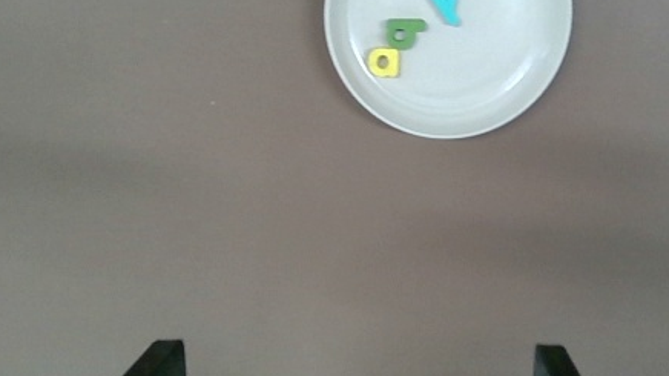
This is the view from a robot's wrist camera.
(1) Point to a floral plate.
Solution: floral plate not found
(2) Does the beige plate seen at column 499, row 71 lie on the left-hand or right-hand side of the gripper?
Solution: right
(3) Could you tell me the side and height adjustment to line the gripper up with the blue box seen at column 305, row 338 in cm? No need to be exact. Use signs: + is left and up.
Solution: blue box not found
